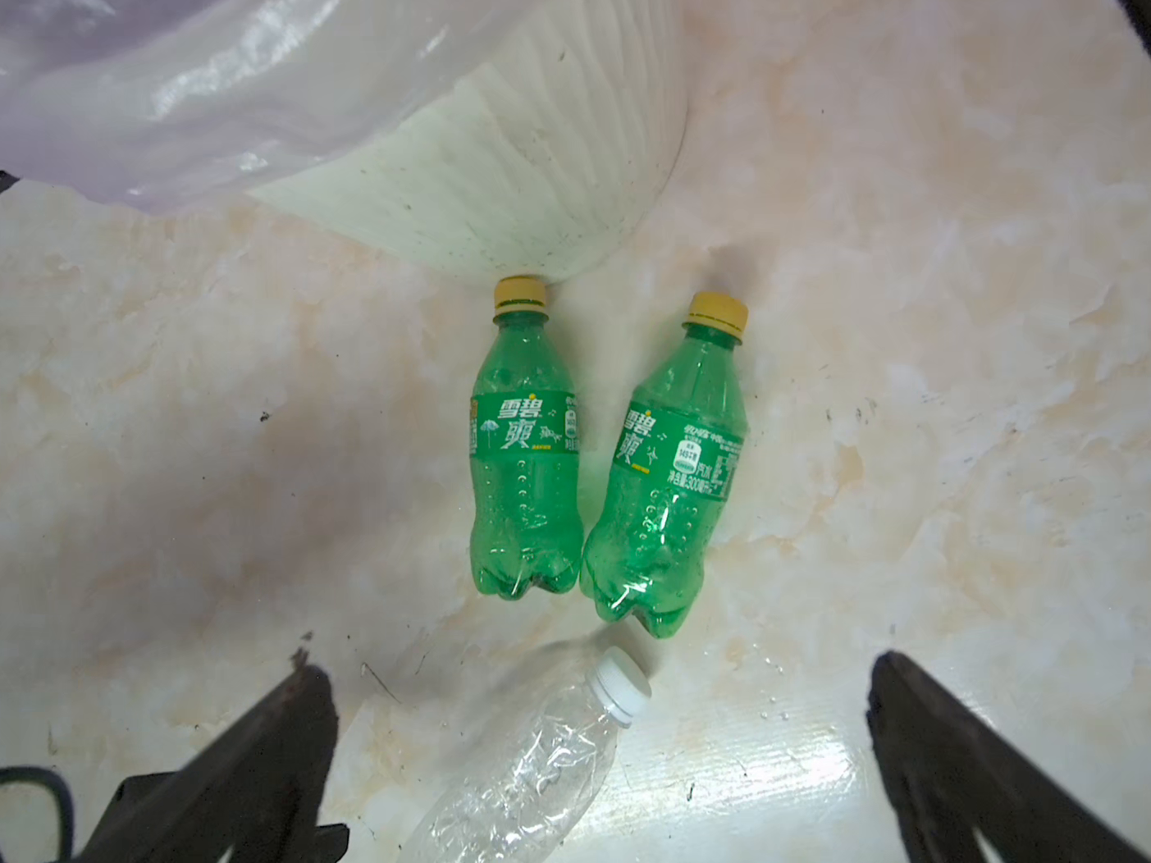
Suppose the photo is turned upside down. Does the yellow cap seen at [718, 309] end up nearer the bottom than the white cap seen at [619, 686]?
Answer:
yes
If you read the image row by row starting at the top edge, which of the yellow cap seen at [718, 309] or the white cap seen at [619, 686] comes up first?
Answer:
the yellow cap
